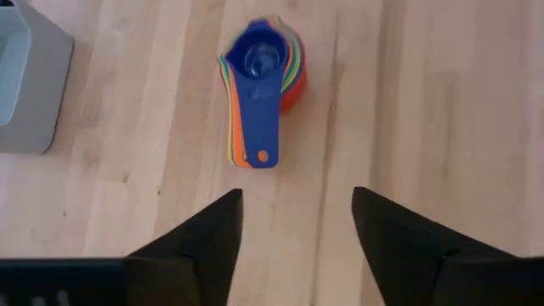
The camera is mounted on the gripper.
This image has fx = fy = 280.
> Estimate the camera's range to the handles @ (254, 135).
242 millimetres
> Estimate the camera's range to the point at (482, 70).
273 millimetres
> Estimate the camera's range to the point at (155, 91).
349 millimetres
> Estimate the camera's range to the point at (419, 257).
65 millimetres
